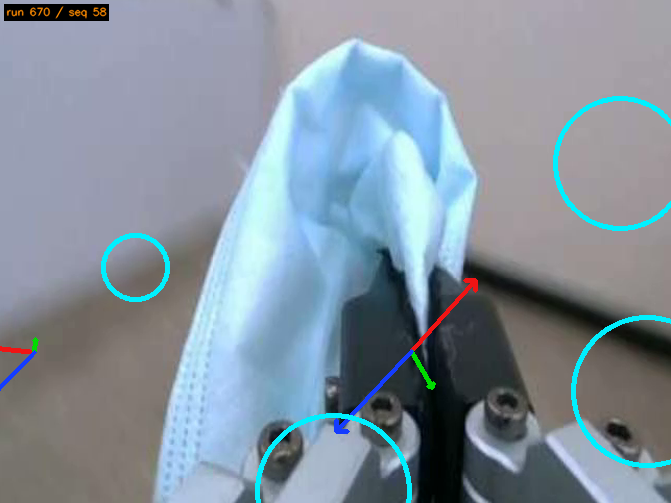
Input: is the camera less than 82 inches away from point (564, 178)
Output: yes
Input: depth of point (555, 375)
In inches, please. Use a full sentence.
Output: The picture puts point (555, 375) at a depth of 35 inches.
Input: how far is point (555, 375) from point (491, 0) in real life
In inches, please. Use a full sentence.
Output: The vector from point (491, 0) to point (555, 375) has a length of 21 inches.
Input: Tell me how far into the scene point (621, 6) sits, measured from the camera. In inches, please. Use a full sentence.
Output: Point (621, 6) is at a depth of 32 inches.
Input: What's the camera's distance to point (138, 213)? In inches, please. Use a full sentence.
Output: Point (138, 213) sits 40 inches from the camera.
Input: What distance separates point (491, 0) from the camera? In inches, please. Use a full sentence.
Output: Point (491, 0) sits 37 inches from the camera.
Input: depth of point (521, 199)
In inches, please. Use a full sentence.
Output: From the lens, point (521, 199) is about 39 inches away.
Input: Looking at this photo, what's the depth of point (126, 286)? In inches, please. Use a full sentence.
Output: The camera depth at point (126, 286) is 40 inches.
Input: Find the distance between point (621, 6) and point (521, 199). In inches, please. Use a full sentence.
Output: The segment joining point (621, 6) and point (521, 199) has a length of 12 inches.
